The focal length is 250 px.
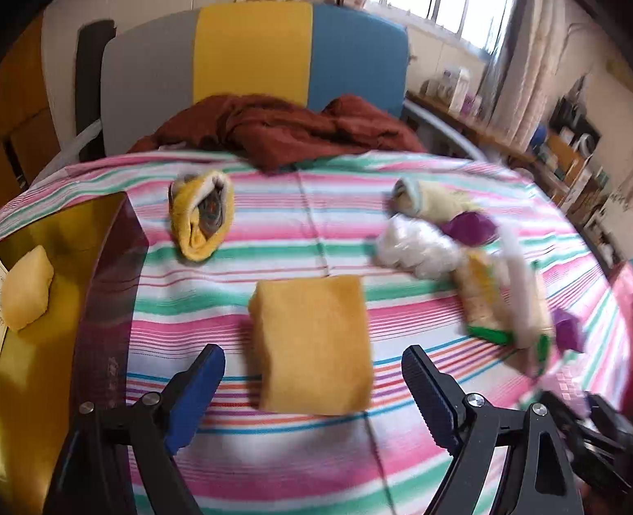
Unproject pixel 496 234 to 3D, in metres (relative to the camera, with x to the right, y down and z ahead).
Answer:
(0.184, -0.028, 0.209)

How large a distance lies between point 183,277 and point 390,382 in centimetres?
15.7

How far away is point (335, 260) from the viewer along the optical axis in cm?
19.9

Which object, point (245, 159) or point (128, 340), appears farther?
point (245, 159)

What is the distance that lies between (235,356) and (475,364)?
0.173m

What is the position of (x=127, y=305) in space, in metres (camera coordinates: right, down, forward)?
(-0.130, 0.031, 0.135)

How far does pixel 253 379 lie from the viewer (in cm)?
12.7

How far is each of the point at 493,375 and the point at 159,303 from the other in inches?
10.21

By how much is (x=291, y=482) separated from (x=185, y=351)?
10.0 centimetres

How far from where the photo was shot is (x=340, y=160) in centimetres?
29.8

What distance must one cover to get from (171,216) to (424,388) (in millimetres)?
196

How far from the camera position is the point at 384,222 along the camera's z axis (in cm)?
24.6

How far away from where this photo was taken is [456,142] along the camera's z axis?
61.0cm

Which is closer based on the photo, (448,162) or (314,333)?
(314,333)

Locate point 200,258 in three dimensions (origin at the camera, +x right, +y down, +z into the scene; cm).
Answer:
(-8.2, 0.0, 16.5)

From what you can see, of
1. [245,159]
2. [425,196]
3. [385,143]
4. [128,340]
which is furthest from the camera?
[385,143]

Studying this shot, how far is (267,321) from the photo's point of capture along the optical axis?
0.115m

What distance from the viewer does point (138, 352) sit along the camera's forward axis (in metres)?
0.125

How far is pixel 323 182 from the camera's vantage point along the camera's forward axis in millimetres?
277

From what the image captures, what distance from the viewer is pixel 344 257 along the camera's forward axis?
203 millimetres

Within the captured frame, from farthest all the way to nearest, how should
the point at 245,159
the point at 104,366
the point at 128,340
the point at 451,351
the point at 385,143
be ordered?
the point at 385,143 > the point at 245,159 > the point at 451,351 > the point at 128,340 > the point at 104,366

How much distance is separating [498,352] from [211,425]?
0.220 meters

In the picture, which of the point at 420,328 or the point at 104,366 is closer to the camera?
the point at 104,366
